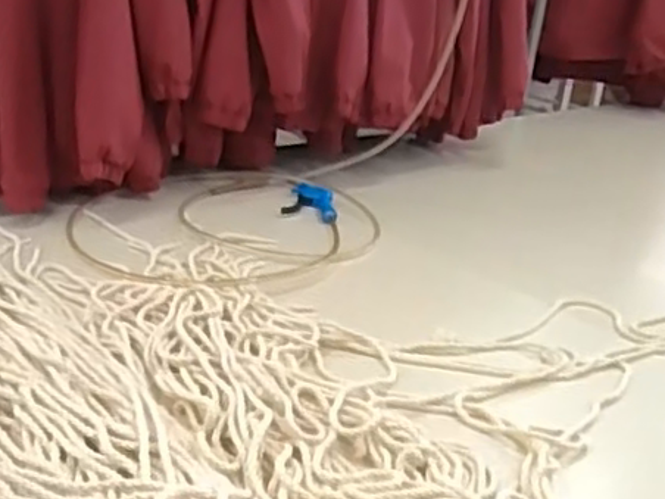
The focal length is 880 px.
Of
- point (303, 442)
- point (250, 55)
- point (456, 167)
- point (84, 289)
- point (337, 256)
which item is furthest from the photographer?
point (456, 167)

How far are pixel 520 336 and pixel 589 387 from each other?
0.11 m

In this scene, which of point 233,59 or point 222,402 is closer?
point 222,402

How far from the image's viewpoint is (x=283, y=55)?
1.35m

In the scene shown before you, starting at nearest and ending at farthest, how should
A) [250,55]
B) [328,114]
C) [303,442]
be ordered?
1. [303,442]
2. [250,55]
3. [328,114]

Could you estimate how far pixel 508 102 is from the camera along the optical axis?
178.7cm

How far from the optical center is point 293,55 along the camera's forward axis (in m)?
1.35

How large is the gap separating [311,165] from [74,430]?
0.91 m

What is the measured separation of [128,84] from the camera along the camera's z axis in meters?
1.23

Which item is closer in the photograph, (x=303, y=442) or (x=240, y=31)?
(x=303, y=442)

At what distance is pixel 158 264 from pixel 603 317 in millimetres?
575

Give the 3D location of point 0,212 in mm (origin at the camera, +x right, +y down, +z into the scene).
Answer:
(-446, -49, 1169)

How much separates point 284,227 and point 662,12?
148.8 centimetres

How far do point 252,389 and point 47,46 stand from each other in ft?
2.11

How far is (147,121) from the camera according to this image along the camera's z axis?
1.29 metres

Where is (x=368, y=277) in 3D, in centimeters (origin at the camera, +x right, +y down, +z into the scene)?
(4.8, 3.7, 117.5)

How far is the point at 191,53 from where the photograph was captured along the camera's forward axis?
1.28 m

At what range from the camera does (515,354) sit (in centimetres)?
100.7

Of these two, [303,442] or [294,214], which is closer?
[303,442]

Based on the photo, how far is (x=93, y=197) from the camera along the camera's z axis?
4.263 feet

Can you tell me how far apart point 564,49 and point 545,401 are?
1617 millimetres

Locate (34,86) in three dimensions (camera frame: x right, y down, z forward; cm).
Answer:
(-40.1, -22.0, 117.9)

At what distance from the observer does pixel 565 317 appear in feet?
3.66
